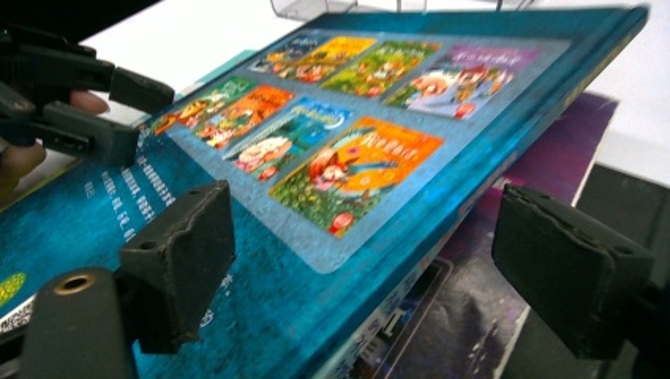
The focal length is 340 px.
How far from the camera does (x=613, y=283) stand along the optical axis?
61 millimetres

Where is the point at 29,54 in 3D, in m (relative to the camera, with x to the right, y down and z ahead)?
(-0.180, -0.080, 0.202)

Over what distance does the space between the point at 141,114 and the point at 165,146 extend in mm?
129

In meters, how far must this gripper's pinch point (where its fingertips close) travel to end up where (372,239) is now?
0.011

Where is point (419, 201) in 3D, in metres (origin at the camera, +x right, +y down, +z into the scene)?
(0.028, 0.004, 0.111)

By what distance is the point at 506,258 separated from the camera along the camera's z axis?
0.089 m

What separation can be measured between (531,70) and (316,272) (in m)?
0.122

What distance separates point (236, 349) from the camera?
0.094 meters

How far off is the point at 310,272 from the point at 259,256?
2.1cm

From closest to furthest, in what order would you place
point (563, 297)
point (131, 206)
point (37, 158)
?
point (563, 297), point (131, 206), point (37, 158)

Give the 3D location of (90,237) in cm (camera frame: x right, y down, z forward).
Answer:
(-10.8, 2.2, 15.2)

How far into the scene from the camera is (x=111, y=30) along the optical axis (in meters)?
0.425

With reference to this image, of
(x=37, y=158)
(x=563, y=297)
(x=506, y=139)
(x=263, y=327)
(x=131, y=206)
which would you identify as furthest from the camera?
(x=37, y=158)

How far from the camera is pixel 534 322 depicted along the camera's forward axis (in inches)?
4.44

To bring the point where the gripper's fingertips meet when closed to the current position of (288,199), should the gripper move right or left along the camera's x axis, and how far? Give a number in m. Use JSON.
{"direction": "left", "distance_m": 0.026}

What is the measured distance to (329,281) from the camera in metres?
0.100

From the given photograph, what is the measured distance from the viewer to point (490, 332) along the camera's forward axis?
106mm

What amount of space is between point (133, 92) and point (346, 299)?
219 mm

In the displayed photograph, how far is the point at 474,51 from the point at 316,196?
11.1cm

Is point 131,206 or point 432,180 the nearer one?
point 432,180

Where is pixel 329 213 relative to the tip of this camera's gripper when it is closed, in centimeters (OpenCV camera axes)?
(-1.0, 0.2, 0.7)

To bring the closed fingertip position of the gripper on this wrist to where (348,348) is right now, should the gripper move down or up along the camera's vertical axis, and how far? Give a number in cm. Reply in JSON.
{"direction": "down", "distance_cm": 3.5}

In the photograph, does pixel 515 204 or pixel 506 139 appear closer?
pixel 515 204

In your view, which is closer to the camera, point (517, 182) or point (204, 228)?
point (204, 228)

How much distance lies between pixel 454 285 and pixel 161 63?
35.6 cm

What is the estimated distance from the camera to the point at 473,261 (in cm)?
12.1

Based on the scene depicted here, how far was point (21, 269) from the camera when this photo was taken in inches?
5.93
